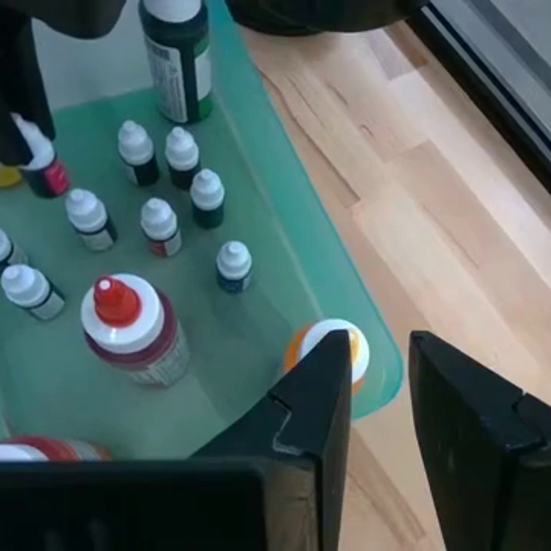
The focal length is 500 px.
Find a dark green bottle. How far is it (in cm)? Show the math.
Location: (172, 71)
Edges: (148, 62), (208, 59)
Size in the image = √((208 − 148)² + (62 − 59)²) = 60 px
Real size ≈ 3.2 cm
Depth = focal length × real size / size in the image = 500 × 3.2 / 60 = 26.7 cm
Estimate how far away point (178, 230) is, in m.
0.27
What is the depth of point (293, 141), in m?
0.33
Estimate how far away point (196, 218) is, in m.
0.29
